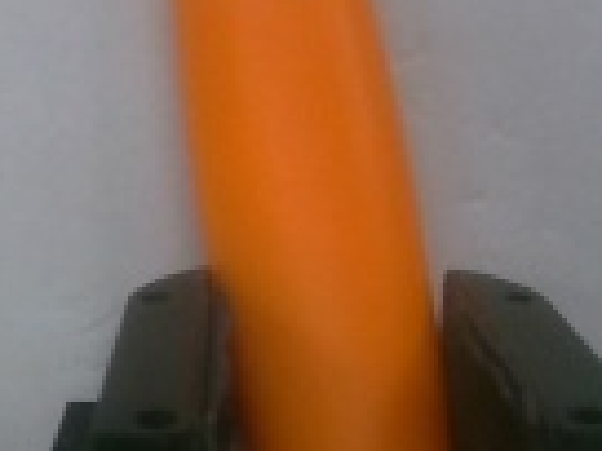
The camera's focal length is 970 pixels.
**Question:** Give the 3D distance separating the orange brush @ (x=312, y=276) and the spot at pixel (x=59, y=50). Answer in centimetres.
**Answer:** 5.5 centimetres

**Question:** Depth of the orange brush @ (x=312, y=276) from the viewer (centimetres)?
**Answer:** 8.8 centimetres

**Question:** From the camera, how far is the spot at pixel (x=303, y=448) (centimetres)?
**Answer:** 8.4 centimetres

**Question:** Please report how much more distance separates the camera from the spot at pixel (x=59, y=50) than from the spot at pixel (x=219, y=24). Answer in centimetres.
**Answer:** 2.5 centimetres

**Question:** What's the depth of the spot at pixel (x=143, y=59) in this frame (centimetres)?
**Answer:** 12.4 centimetres

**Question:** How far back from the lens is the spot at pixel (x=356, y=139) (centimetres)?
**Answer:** 9.3 centimetres

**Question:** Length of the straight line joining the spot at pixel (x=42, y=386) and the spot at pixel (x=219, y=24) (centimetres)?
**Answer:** 4.5 centimetres

